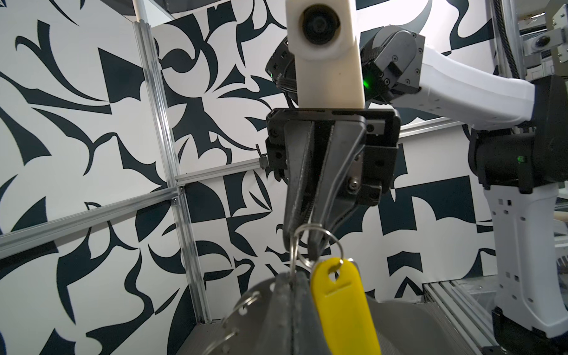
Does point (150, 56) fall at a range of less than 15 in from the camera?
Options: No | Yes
No
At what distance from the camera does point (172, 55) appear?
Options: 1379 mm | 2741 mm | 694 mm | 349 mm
694 mm
